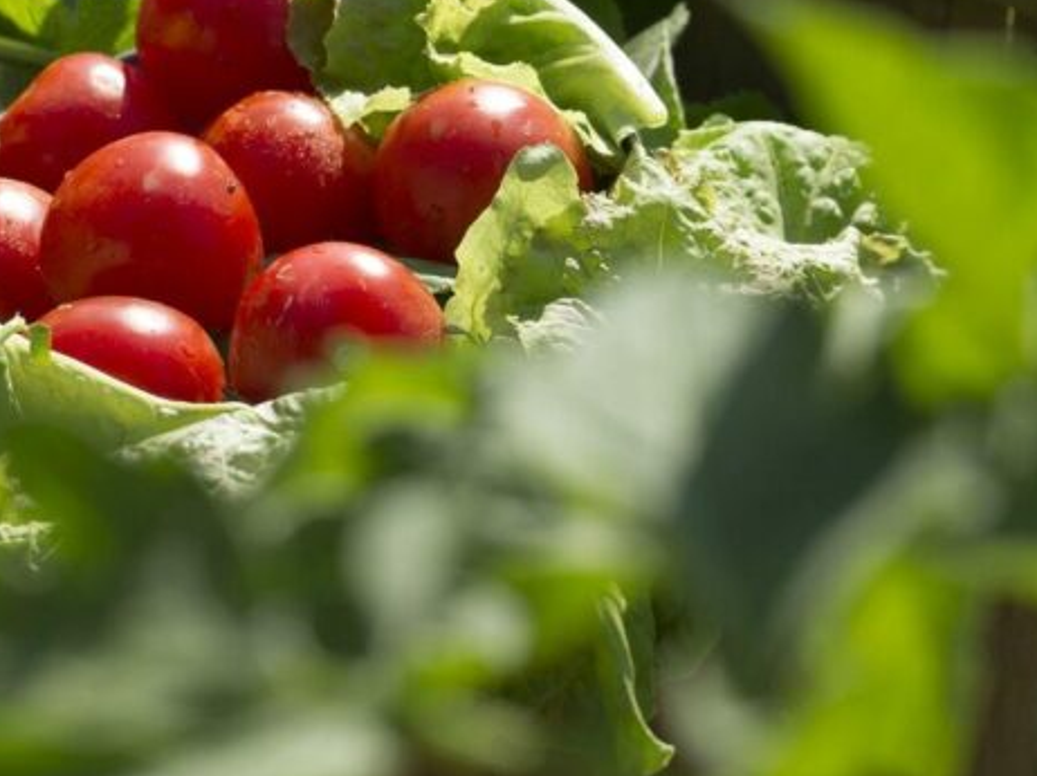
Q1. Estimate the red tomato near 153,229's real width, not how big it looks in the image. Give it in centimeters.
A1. 5.1

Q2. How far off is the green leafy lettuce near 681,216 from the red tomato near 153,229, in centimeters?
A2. 13.5

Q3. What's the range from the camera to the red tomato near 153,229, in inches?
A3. 39.5

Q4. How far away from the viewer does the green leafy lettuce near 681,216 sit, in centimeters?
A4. 96.0

